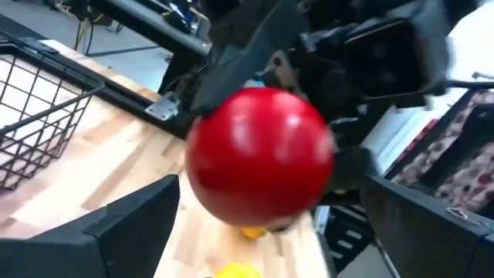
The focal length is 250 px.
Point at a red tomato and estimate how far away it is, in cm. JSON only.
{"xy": [259, 153], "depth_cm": 9.3}
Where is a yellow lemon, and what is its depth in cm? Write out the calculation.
Pixel: (251, 235)
Opposite edges: (241, 232), (265, 232)
Span in the image = 265 - 241 = 24 px
Physical span ≈ 3.9 cm
Distance = focal length · physical span / span in the image = 250 · 3.9 / 24 = 40.6 cm
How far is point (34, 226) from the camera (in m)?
0.263
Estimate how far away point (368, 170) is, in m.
0.167
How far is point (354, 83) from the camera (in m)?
0.166
